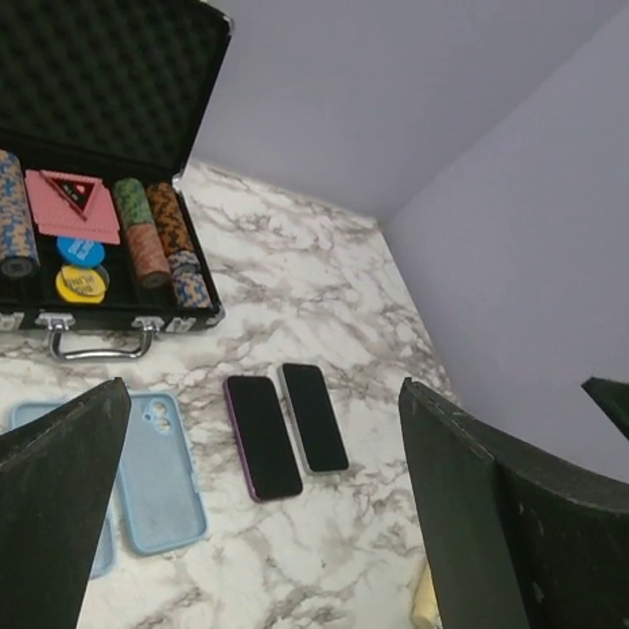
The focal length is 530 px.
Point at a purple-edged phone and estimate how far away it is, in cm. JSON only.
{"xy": [268, 457], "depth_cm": 58.2}
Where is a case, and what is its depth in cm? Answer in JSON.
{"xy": [94, 88], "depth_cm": 57.9}
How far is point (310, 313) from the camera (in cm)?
78.5
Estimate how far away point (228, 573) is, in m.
0.492
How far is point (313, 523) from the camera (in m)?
0.582
